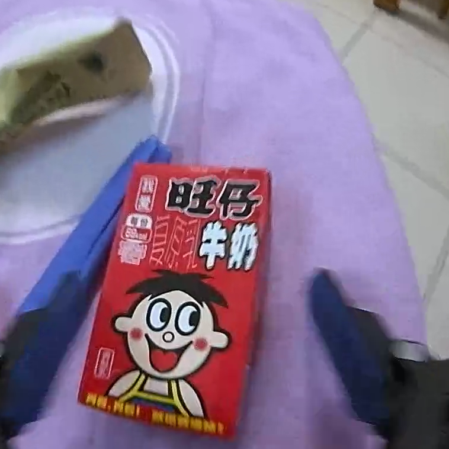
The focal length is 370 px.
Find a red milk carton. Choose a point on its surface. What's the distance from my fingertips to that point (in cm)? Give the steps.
Where the fingertips would meet: at (195, 290), depth ~ 12.9 cm
Red milk carton: at (175, 318), depth ~ 10.7 cm
Ahead = object depth - fingertip depth = 10.7 - 12.9 = -2.2 cm
Right of the fingertips ~ -0.6 cm
Down from the fingertips ~ 0.3 cm
Total distance = sqrt(ahead**2 + right**2 + down**2) = sqrt((-2.2)**2 + (-0.6)**2 + 0.3**2) = 2.3 cm
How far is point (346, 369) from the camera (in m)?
0.078
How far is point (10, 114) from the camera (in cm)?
15.4
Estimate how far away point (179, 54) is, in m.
0.216
